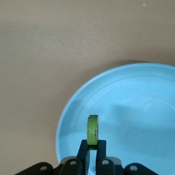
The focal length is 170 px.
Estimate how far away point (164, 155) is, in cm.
20.2
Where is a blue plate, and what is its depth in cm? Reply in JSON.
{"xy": [173, 116], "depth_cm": 19.0}
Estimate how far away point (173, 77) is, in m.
0.171
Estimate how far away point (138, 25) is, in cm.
18.1
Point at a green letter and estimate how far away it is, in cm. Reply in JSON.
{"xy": [93, 130], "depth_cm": 14.8}
